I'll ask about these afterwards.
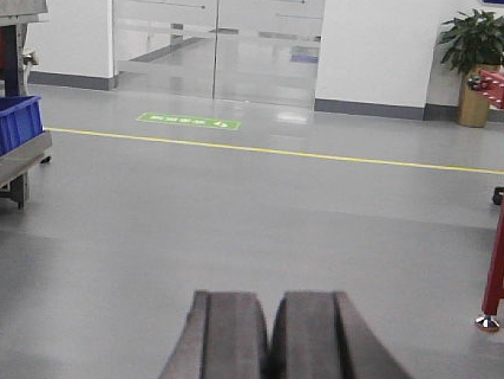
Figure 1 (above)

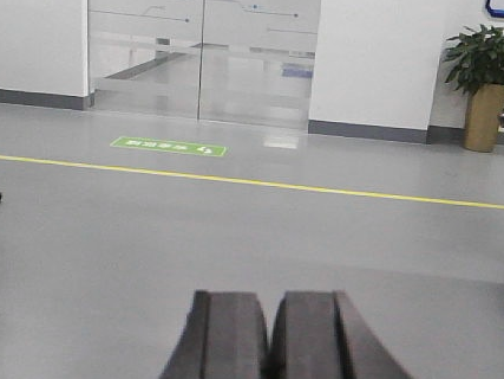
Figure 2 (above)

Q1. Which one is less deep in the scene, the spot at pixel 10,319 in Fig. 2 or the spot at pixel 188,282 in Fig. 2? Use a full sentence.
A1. Depth-wise, of the spot at pixel 10,319 in Fig. 2 and the spot at pixel 188,282 in Fig. 2, the nearer is the spot at pixel 10,319 in Fig. 2.

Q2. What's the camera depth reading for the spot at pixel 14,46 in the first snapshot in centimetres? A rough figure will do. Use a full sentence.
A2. Relative to the camera, the spot at pixel 14,46 in the first snapshot sits at a depth of 235 cm.

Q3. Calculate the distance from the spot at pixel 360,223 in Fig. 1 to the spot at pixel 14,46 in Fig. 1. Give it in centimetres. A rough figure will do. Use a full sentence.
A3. distance from the spot at pixel 360,223 in Fig. 1 to the spot at pixel 14,46 in Fig. 1 is roughly 165 cm

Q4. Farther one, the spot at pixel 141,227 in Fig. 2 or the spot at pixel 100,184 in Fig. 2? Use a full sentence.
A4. Given the spot at pixel 141,227 in Fig. 2 and the spot at pixel 100,184 in Fig. 2, the farther one from the lens is the spot at pixel 100,184 in Fig. 2.

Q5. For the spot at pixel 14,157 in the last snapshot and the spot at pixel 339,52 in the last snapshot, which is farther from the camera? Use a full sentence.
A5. Of the spot at pixel 14,157 in the last snapshot and the spot at pixel 339,52 in the last snapshot, the one farther from the camera is the spot at pixel 339,52 in the last snapshot.

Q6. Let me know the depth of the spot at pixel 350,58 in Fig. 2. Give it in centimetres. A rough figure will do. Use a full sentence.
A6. Looking through the camera, the spot at pixel 350,58 in Fig. 2 is about 449 cm away.

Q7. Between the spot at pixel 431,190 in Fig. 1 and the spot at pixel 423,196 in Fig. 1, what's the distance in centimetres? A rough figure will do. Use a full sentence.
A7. The distance of the spot at pixel 431,190 in Fig. 1 from the spot at pixel 423,196 in Fig. 1 is about 12 cm.

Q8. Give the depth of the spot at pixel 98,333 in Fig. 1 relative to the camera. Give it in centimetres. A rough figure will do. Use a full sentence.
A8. The distance from the camera to the spot at pixel 98,333 in Fig. 1 is 175 cm.

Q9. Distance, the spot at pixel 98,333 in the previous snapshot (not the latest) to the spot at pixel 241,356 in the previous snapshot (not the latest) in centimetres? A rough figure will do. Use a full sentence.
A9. The Euclidean distance from the spot at pixel 98,333 in the previous snapshot (not the latest) to the spot at pixel 241,356 in the previous snapshot (not the latest) measures 176 cm.

